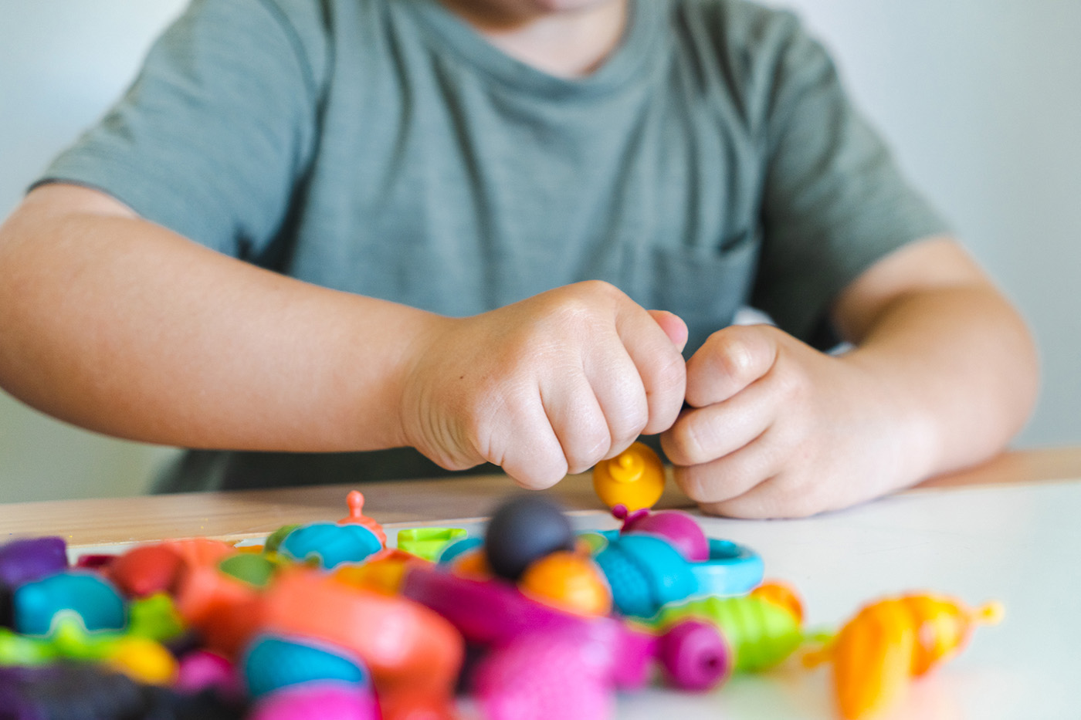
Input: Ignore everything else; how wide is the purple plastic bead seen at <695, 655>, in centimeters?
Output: Just about 1.9 centimeters.
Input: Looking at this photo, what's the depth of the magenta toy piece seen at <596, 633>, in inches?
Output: Looks like 12.4 inches.
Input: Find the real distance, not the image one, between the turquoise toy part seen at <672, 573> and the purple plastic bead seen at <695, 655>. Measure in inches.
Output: Around 1.8 inches.
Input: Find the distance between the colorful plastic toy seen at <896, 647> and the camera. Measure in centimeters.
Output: It's roughly 33.0 centimeters from the lens.
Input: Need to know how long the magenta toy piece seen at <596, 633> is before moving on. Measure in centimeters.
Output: Around 8.4 centimeters, longest side.
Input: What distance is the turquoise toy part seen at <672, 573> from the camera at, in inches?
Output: The depth is 14.7 inches.
